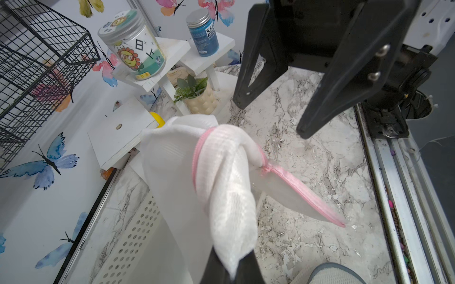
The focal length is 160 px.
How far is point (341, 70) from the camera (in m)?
0.09
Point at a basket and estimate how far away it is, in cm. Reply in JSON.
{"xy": [49, 54], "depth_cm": 38.2}
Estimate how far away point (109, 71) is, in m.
0.54
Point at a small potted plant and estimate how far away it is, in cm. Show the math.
Location: (193, 92)
Opposite edges: (175, 91), (215, 97)
Size in pixels = √((215 - 175)² + (97 - 91)²) = 40 px
Physical size ≈ 12.8 cm
Distance from the camera = focal length · physical size / size in pixels = 160 · 12.8 / 40 = 51.2 cm
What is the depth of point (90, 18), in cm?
48.0
